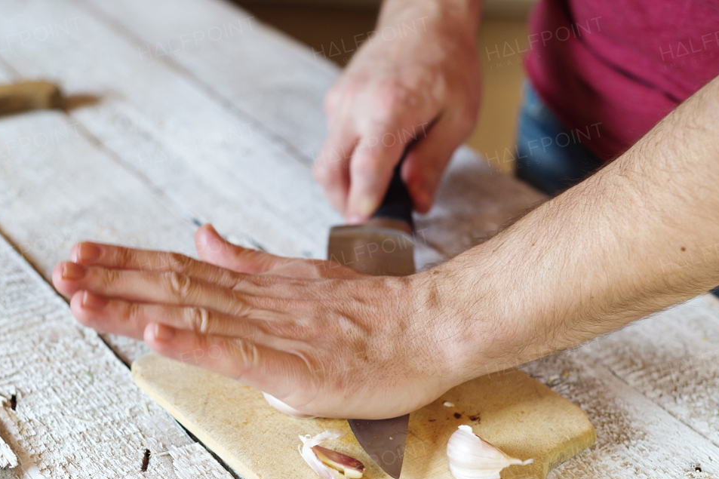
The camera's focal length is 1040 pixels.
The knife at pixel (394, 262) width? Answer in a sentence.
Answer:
A gripper closing on the knife at pixel (394, 262) needs an opening of about 43 millimeters.
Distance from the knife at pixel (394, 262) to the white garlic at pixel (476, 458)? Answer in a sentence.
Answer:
The white garlic at pixel (476, 458) and the knife at pixel (394, 262) sit about 141 millimeters from each other.
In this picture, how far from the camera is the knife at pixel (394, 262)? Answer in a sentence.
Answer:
The distance between the lens and the knife at pixel (394, 262) is 530 millimeters.
